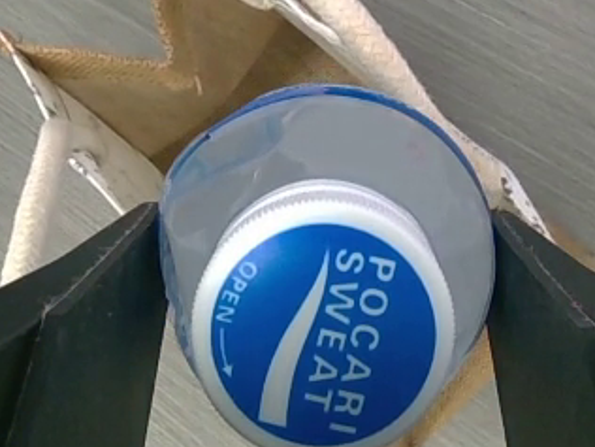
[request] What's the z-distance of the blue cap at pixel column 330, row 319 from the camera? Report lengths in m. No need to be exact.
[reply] 0.11 meters.
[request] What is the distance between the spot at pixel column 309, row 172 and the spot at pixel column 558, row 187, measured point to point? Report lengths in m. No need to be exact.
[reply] 0.28 meters.
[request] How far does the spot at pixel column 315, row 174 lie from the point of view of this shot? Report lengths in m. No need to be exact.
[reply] 0.11 meters.
